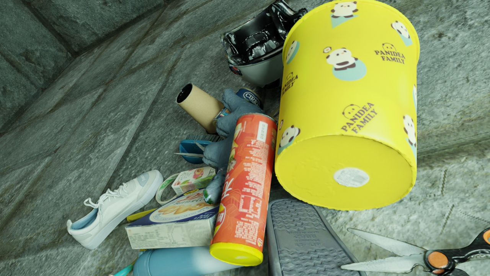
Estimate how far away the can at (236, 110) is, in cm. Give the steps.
Opposite edges: (244, 97), (225, 137)
Real span across the line of sight ~ 10.5 cm
Apparent span = sqrt((244 - 225)**2 + (137 - 97)**2) = 44 px
Focal length ~ 350 px
Depth = focal length * real span / apparent span = 350 * 10.5 / 44 = 83.5 cm
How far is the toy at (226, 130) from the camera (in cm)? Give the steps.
Opposite edges: (256, 105), (207, 202)
Real span across the line of sight ~ 20.9 cm
Apparent span = sqrt((256 - 207)**2 + (202 - 105)**2) = 109 px
Depth = focal length * real span / apparent span = 350 * 20.9 / 109 = 67.1 cm
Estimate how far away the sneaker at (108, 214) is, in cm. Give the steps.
Opposite edges: (75, 240), (157, 170)
Real span across the line of sight ~ 25.4 cm
Apparent span = sqrt((157 - 75)**2 + (240 - 170)**2) = 108 px
Depth = focal length * real span / apparent span = 350 * 25.4 / 108 = 82.3 cm
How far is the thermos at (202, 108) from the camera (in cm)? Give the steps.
Opposite edges: (177, 95), (216, 132)
Real span across the line of sight ~ 13.4 cm
Apparent span = sqrt((216 - 177)**2 + (132 - 95)**2) = 54 px
Depth = focal length * real span / apparent span = 350 * 13.4 / 54 = 86.9 cm
